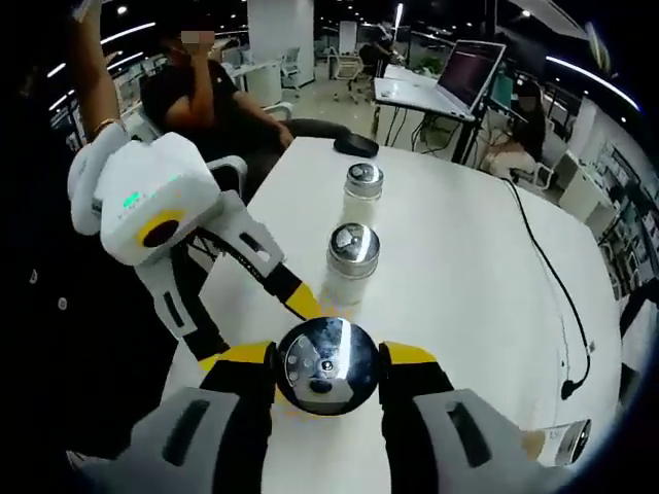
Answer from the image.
If the image were wrongly displayed as its mirror image, which way would one look from the lid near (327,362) to find the laptop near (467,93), right or left?
left
If a vertical crop line were drawn between the shiny metal cap near (353,251) and the laptop, which side, left or right, should you keep to retain the laptop?
right
If the shiny metal cap near (353,251) is ranked as less distant from the camera than the lid, is that ranking wrong or correct?
wrong
When rendering a z-buffer whose values increase with distance from the camera, which has the smaller value, the lid or the shiny metal cap near (353,251)?
the lid
